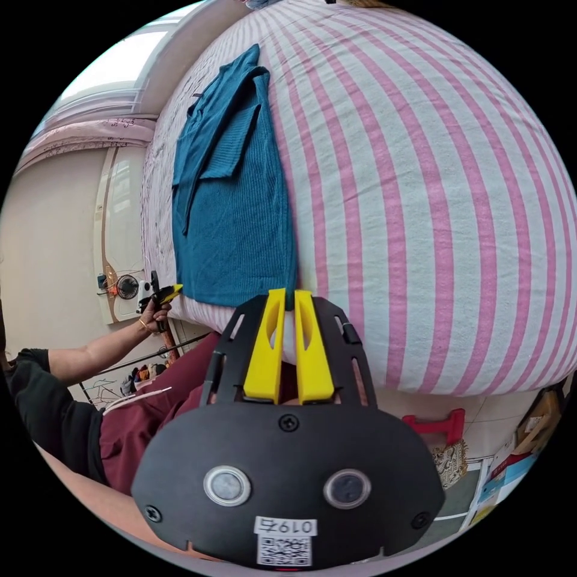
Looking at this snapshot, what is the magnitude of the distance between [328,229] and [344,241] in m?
0.023

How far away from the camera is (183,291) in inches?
21.06

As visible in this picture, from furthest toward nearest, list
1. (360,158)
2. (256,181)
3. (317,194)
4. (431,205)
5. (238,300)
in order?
(238,300) > (256,181) > (317,194) > (360,158) > (431,205)

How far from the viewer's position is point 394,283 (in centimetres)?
13.0

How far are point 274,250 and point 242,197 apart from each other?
0.114 meters

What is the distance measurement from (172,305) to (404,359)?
3.381 ft

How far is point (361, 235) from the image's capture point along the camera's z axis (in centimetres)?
14.5

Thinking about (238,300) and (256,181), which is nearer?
(256,181)

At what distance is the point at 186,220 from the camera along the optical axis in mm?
418

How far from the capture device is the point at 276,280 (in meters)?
0.224

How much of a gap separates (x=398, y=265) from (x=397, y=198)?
0.059 metres

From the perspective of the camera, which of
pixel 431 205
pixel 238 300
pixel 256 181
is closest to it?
pixel 431 205

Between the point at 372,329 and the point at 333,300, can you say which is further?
the point at 333,300

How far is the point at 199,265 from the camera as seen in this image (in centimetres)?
38.6

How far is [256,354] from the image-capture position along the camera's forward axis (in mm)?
74

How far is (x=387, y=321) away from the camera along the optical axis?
0.452 feet

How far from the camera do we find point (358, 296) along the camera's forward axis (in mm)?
155

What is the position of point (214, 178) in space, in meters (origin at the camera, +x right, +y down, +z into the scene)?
(-0.163, -0.245, 0.290)

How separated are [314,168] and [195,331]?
167.1 centimetres

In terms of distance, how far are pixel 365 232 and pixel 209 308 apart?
1.320 feet

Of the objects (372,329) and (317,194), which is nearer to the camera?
(372,329)

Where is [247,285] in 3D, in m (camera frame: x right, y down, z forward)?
(-0.071, -0.013, 0.268)

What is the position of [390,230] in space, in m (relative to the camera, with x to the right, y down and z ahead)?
(0.087, -0.055, 0.126)
